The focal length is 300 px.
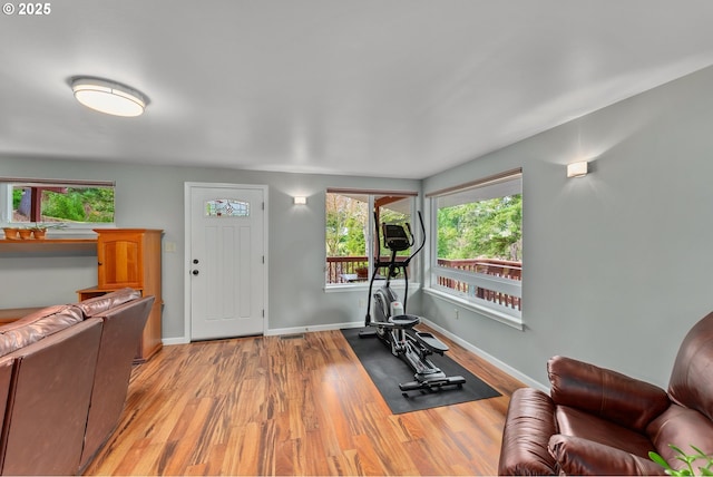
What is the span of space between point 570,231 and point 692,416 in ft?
4.55

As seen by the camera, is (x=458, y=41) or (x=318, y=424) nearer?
(x=458, y=41)

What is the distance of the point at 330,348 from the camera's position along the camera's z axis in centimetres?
370

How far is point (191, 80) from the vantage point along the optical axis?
1750 millimetres

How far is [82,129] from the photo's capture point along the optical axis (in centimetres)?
254

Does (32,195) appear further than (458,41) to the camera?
Yes

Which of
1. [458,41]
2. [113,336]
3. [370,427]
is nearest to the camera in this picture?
[458,41]

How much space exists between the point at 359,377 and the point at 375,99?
8.01ft

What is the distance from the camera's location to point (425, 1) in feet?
3.81

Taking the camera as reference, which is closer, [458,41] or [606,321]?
[458,41]

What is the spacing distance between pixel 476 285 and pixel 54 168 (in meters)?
5.05

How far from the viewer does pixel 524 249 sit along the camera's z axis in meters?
2.85

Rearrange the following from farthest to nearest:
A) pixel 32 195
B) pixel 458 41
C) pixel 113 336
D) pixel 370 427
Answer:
pixel 32 195, pixel 370 427, pixel 113 336, pixel 458 41

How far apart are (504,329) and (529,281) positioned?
600 millimetres

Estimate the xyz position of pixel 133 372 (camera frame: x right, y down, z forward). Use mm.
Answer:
(-2232, 1341, 3047)

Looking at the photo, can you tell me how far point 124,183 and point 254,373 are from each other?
2.78 metres

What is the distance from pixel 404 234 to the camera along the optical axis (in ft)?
13.1

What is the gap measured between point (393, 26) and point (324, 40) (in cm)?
32

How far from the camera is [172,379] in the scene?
9.54 ft

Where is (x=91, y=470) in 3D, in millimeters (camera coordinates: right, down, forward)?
(-1531, 1344, 1765)

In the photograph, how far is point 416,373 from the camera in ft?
9.33

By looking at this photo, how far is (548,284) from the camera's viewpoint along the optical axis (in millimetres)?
2598

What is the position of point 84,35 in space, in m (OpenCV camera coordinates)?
(-1.19, -0.89, 1.33)
